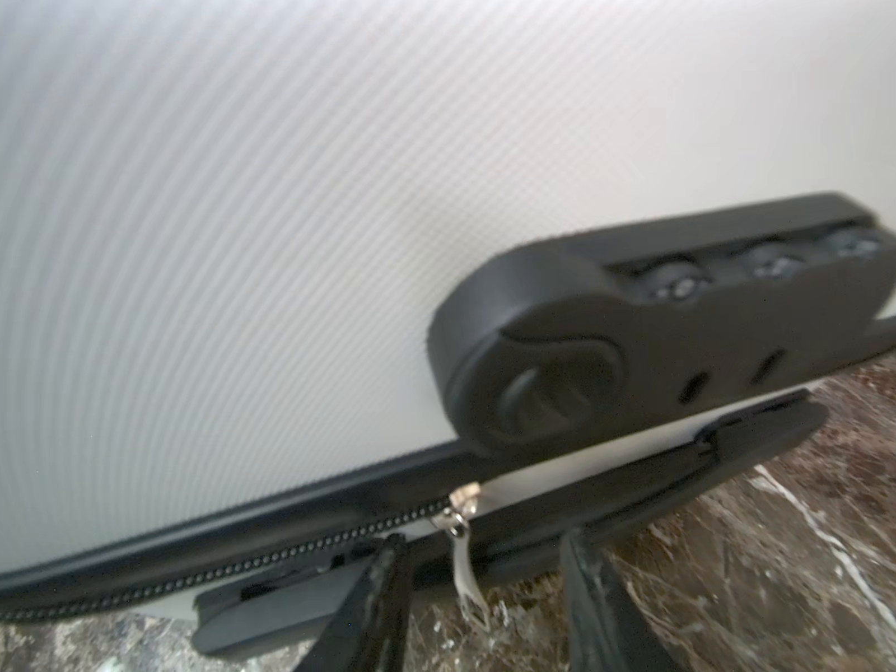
1. Find the left/right offset of the black corner guard at [272, 610] relative to the tips of the gripper. Roughly is fine.
left 5cm
2. Vertically, in the gripper's view, how far is the black corner guard at [272, 610] from the jaws' center line? Roughly is fine.
down 1cm
